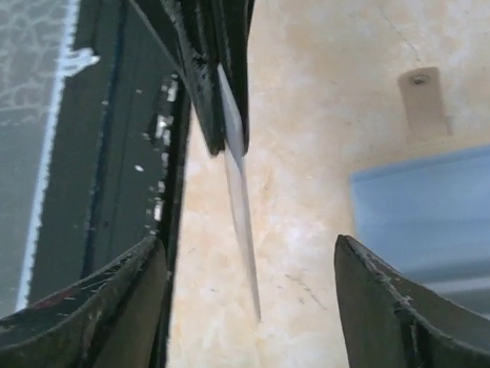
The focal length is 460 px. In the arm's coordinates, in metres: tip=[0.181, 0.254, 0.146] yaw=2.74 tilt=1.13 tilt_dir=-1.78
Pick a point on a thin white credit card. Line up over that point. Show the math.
Thin white credit card: pixel (233, 154)
Spot straight below the gripper: (337, 266)
Error right in the picture ≈ 0.000 m
Error up in the picture ≈ 0.027 m
Picture right, in the arm's axes = (cos(yaw), sin(yaw)) = (cos(2.74), sin(2.74)) = (-0.920, 0.391)
Picture up, in the arm's axes = (-sin(yaw), cos(yaw)) = (-0.391, -0.920)
Move = error right · picture right + error up · picture up = 0.000 · (-0.920, 0.391) + 0.027 · (-0.391, -0.920) = (-0.011, -0.025) m
Target = tip + move = (0.181, 0.254) + (-0.011, -0.025) = (0.170, 0.229) m
Length of the move = √((-0.011)² + (-0.025)²) = 0.027 m
Lined up before moving (within 0.02 m)? 0.027 ≥ 0.02, so no
